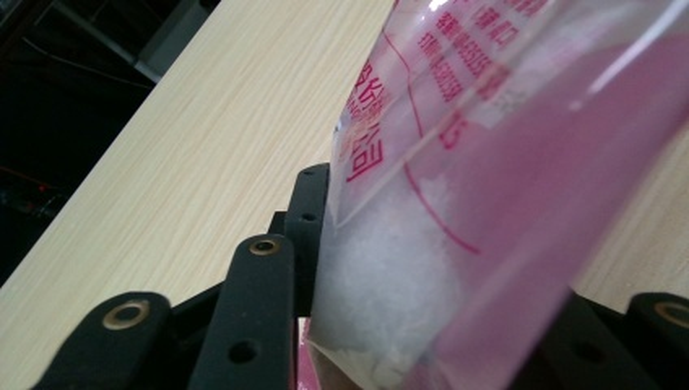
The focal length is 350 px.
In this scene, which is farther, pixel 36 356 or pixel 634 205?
pixel 36 356

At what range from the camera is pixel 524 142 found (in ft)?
0.202

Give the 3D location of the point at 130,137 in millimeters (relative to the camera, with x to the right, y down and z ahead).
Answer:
(-237, -64, 389)

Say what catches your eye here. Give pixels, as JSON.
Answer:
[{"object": "pink clear packet", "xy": [489, 163]}]

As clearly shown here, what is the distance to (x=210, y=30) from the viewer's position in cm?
40.2

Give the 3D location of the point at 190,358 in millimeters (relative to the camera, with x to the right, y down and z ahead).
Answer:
(-29, 31, 66)

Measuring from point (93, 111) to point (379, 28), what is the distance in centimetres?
165.8

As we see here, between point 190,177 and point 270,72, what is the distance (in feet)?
0.345

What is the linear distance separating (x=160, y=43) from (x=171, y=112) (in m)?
1.330

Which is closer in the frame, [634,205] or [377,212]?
[377,212]

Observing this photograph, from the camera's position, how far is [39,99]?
1.322 m

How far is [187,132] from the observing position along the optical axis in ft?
1.035

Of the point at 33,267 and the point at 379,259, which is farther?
the point at 33,267

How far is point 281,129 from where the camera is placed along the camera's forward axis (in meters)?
0.240

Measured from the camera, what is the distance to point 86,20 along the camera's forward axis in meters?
1.260

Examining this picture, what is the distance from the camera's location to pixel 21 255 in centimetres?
109.0

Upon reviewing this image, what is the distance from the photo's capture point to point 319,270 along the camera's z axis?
0.269 ft

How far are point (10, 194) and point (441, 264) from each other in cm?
188.9
